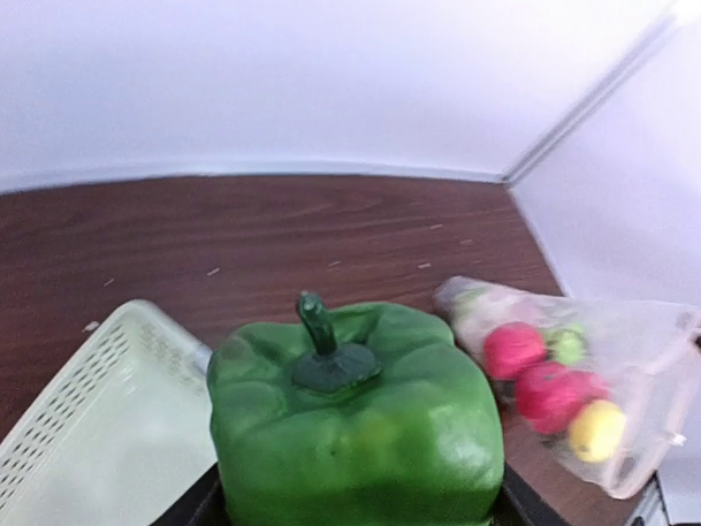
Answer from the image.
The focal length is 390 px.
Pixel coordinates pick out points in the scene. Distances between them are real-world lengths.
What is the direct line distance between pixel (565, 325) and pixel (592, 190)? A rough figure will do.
42 cm
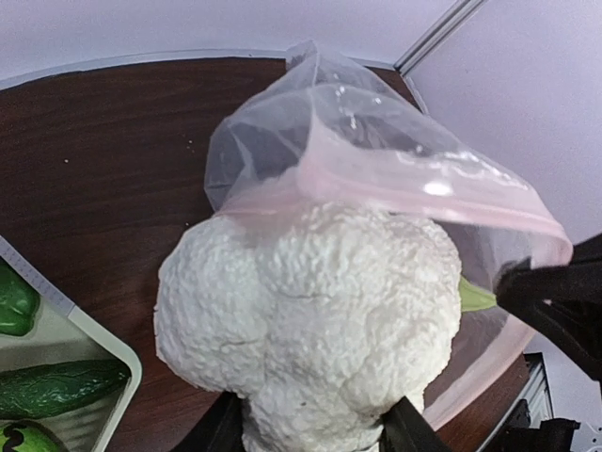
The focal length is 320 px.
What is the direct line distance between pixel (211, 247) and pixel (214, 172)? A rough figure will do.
27 cm
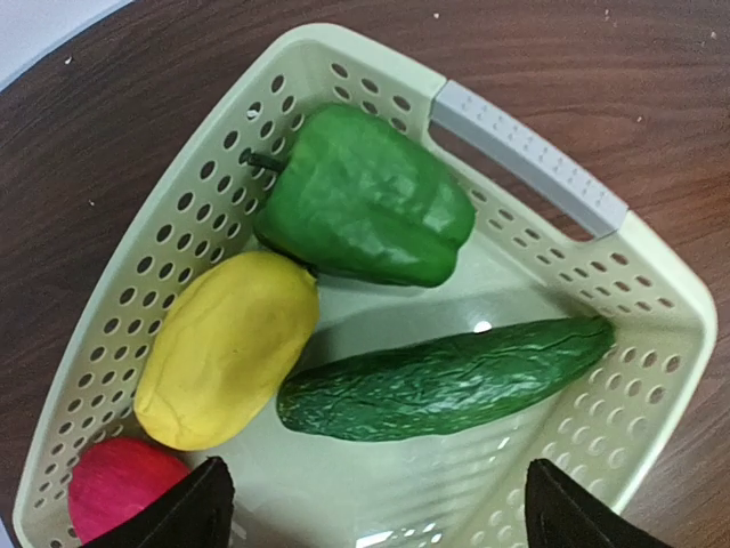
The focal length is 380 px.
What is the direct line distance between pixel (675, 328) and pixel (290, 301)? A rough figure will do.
16 cm
